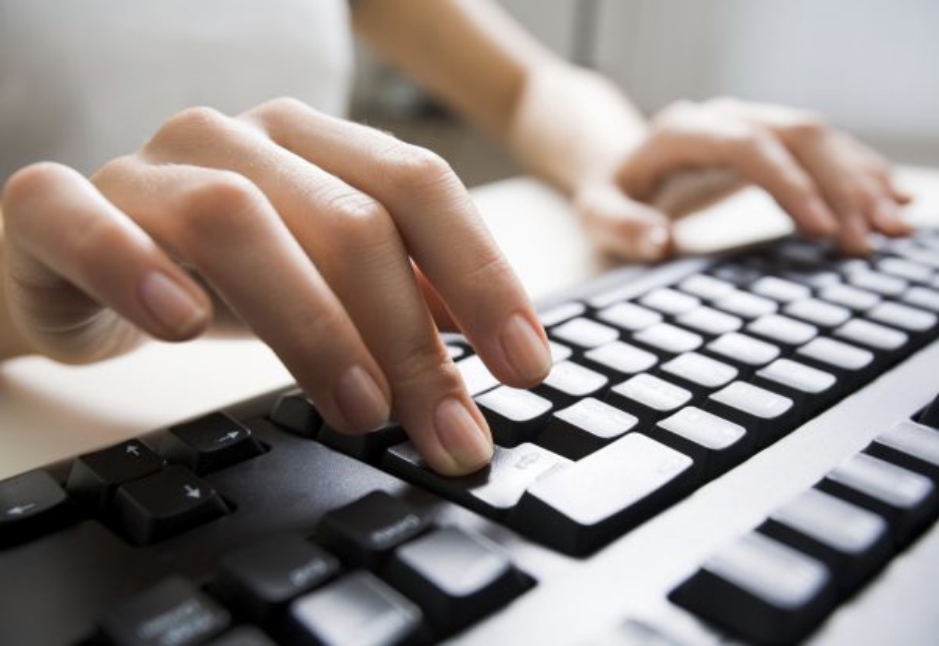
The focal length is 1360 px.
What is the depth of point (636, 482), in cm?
22.9
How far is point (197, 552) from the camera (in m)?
0.215
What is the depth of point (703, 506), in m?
0.230
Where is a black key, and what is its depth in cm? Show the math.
Location: (482, 482)
Opposite edges: (382, 466), (567, 463)
Size in pixels = sqrt((567 - 382)^2 + (466 - 463)^2) = 185 px
Real size ≈ 3.2 cm
Depth = focal length * real size / size in pixels = 1360 * 3.2 / 185 = 23.5 cm
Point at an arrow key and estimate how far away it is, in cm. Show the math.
Location: (165, 506)
Opposite edges: (115, 515), (219, 496)
Size in pixels = sqrt((219 - 115)^2 + (515 - 496)^2) = 106 px
Real size ≈ 1.7 cm
Depth = focal length * real size / size in pixels = 1360 * 1.7 / 106 = 21.8 cm
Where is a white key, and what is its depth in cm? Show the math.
Location: (586, 332)
Opposite edges: (551, 330), (618, 335)
Size in pixels = sqrt((618 - 551)^2 + (335 - 330)^2) = 67 px
Real size ≈ 1.5 cm
Depth = focal length * real size / size in pixels = 1360 * 1.5 / 67 = 30.4 cm
